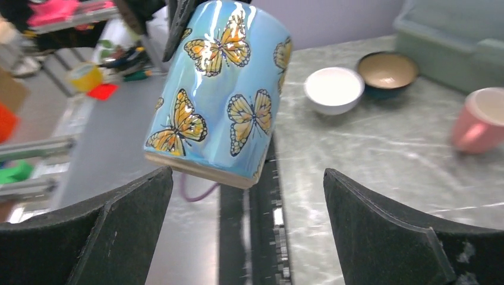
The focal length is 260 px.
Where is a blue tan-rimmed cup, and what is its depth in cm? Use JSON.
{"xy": [387, 69], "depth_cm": 59.0}
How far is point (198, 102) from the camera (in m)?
0.152
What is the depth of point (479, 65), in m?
0.494
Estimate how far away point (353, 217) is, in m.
0.102
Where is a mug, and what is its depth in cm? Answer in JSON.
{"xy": [208, 136], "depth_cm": 14.9}
